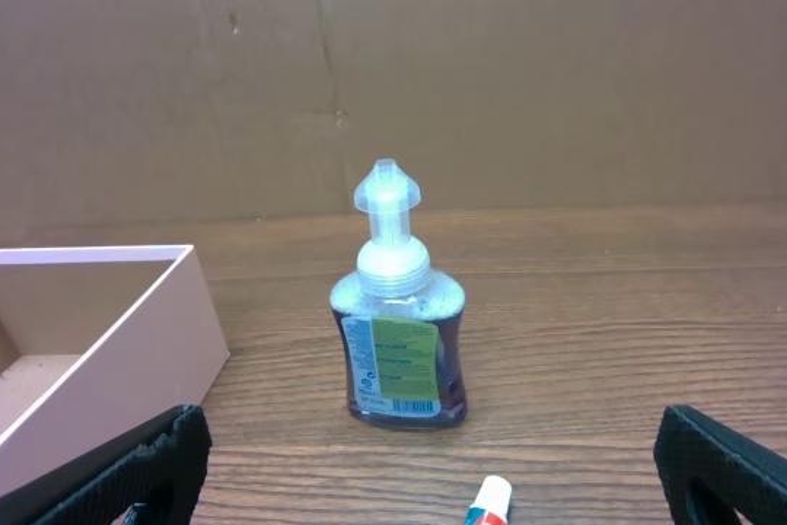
Counting only the direction the gripper points, the box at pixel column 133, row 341 is ahead of the jaw tips by 15.1 centimetres.
From the hand's current position, the box is to the left.
